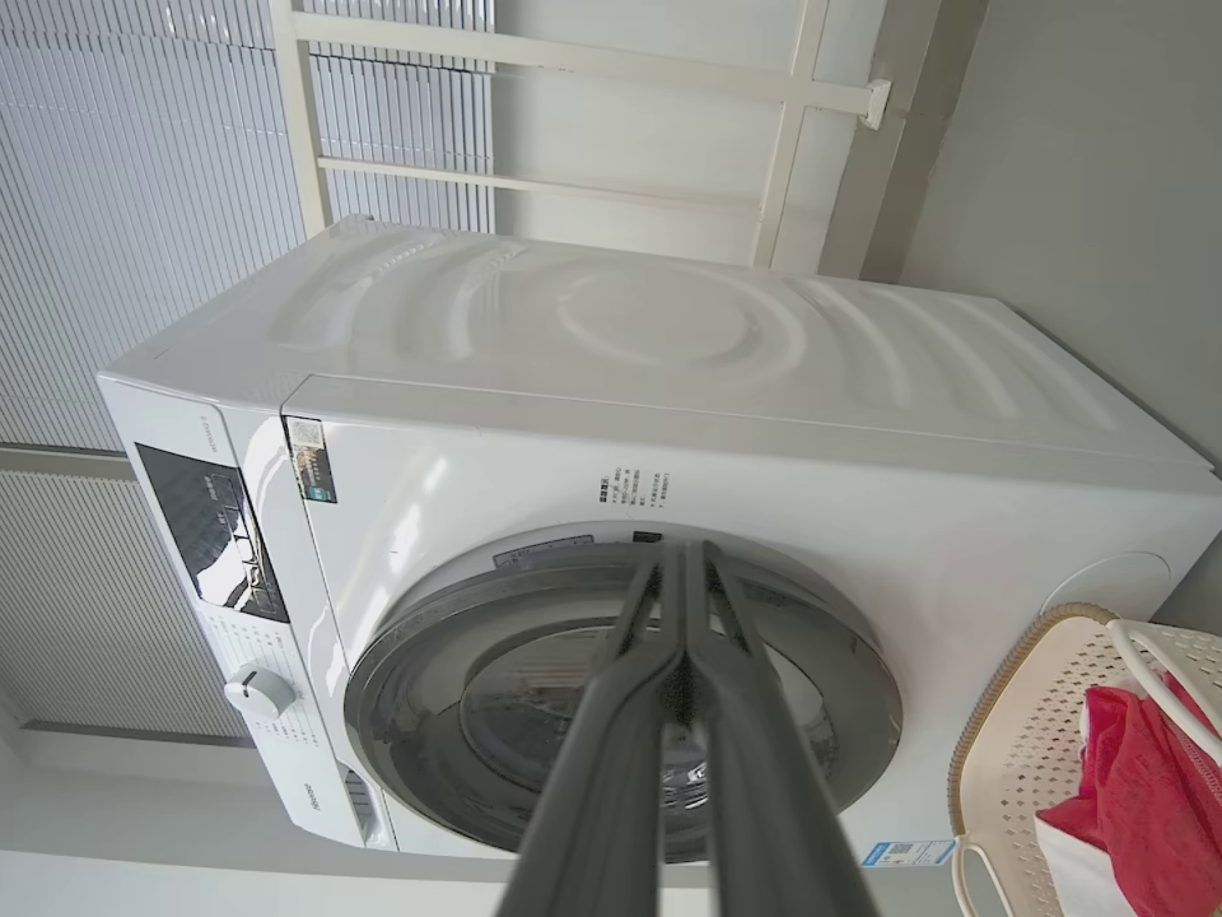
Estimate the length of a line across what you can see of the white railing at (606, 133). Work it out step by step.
Physical size ≈ 83.5 cm
Endpoints: (288, 133), (800, 133)
Size in the image = 800 - 288 = 512 px
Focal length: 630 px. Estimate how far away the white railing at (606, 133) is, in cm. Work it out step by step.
Depth = focal length × physical size / size in the image = 630 × 83.5 / 512 = 102.7 cm
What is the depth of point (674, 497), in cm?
42.2
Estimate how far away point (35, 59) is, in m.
1.027
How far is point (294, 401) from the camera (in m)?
0.398
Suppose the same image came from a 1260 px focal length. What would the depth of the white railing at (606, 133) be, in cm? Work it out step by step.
Depth = focal length × physical size / size in the image = 1260 × 83.5 / 512 = 205.5 cm
